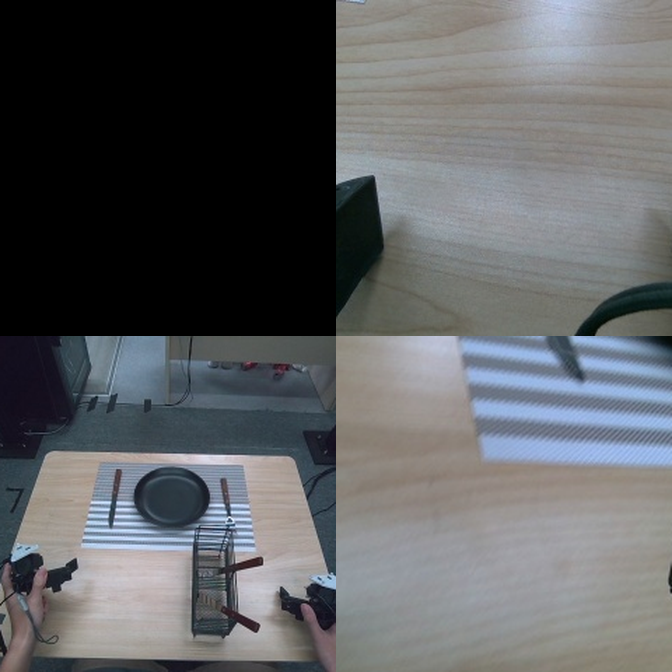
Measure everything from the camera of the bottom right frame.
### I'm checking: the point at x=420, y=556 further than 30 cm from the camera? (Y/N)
N

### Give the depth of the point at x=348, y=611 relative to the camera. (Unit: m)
0.125 m

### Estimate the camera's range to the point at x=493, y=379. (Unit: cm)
20.4 cm

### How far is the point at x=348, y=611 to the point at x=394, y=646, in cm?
2.0 cm

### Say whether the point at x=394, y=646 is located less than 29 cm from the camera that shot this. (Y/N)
Y

